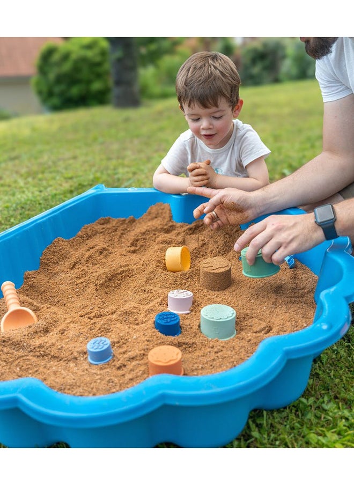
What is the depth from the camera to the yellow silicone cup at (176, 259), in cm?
173.0
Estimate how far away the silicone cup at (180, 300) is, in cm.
147.4
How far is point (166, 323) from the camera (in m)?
1.316
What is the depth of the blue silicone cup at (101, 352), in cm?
122.7
